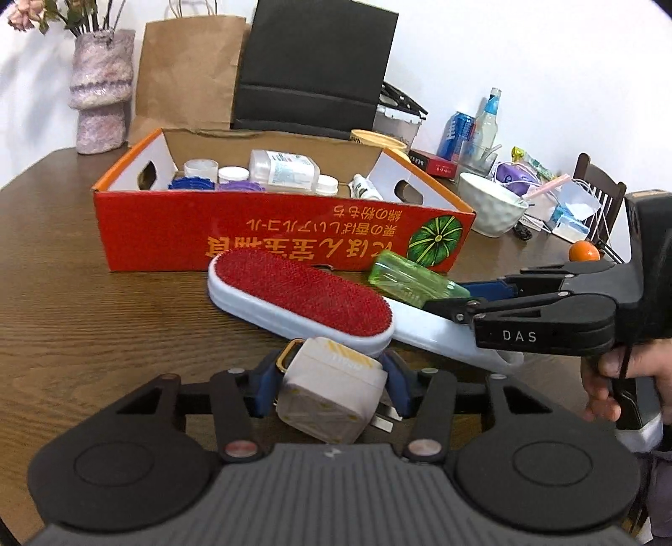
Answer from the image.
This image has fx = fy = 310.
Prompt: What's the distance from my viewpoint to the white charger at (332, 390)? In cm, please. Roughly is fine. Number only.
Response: 12

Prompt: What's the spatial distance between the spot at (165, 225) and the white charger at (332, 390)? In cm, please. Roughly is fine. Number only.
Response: 16

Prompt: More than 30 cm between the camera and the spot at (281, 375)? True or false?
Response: False.

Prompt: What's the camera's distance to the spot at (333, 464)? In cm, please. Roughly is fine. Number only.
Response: 5

